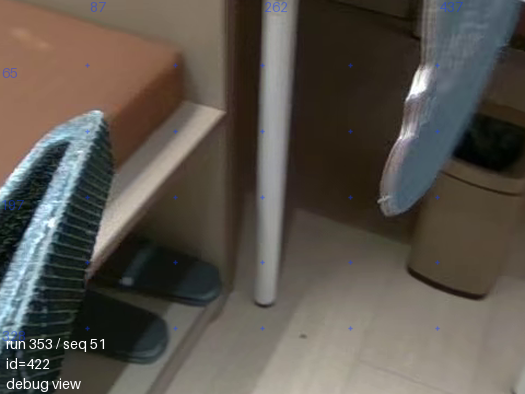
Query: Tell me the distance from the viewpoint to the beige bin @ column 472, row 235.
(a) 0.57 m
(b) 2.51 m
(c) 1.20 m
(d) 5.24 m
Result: c
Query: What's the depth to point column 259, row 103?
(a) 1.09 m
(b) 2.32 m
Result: a
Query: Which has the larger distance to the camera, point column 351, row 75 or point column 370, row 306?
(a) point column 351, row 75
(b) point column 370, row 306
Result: a
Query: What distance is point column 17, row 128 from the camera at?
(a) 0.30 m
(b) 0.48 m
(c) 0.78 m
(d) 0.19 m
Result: c
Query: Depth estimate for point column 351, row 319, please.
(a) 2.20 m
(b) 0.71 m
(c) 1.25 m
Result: c
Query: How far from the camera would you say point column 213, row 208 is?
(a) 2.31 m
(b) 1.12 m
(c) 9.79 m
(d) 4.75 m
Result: b
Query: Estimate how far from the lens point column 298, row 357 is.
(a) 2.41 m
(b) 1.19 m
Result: b
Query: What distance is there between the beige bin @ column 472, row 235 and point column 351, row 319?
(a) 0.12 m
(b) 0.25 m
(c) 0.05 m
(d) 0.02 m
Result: b
